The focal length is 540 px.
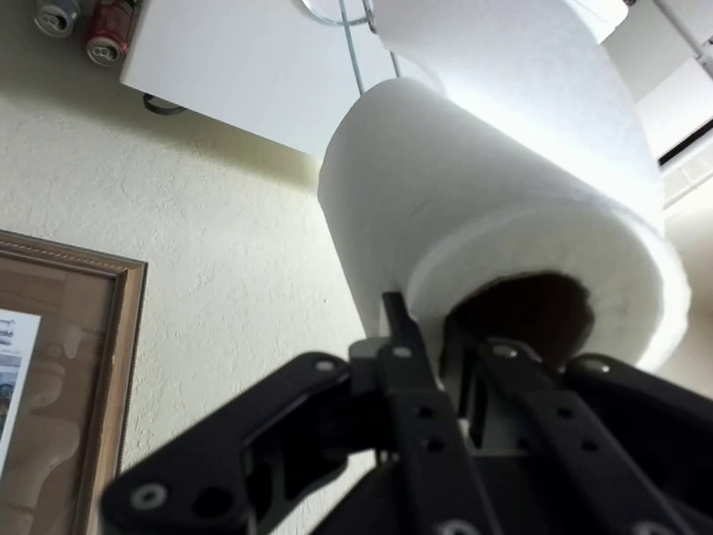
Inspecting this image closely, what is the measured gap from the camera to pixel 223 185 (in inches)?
33.14

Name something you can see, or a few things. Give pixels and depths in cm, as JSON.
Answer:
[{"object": "roll", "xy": [405, 171], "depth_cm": 17.7}]

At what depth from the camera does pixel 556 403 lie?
10.3 centimetres

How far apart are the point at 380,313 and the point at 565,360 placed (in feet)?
0.182

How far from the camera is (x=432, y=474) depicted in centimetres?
8.1

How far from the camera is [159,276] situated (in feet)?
2.280

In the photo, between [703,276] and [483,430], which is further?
[703,276]

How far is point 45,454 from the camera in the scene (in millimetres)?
508

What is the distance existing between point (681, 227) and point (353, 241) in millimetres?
1355

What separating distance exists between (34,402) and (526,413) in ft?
1.848

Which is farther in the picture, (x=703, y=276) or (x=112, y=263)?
(x=703, y=276)

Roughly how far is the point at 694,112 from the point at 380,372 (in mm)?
1359

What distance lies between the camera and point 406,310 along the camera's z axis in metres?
0.155

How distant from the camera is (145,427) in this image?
0.582 metres

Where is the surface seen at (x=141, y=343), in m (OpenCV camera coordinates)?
(-0.255, 0.090, 0.631)

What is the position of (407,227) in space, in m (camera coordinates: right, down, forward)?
(0.015, -0.012, 0.161)

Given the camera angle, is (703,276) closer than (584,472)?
No

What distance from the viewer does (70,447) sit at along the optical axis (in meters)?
0.523
